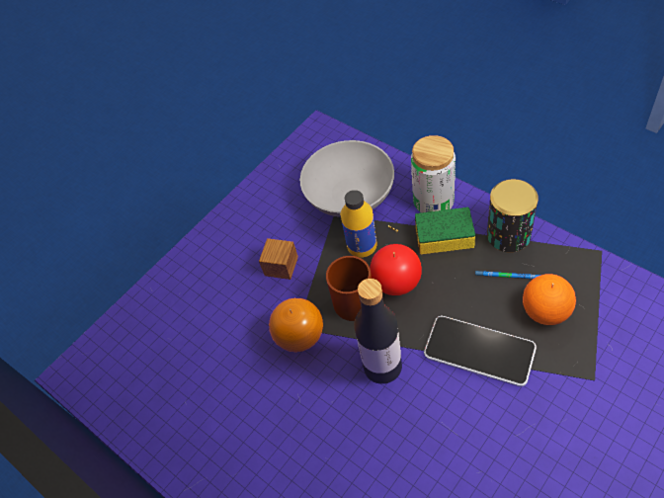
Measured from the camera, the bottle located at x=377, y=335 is 91 cm away.
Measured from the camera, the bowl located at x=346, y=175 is 127 cm away.
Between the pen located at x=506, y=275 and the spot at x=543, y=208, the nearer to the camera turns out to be the pen located at x=506, y=275.
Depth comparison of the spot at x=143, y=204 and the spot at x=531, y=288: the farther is the spot at x=143, y=204.
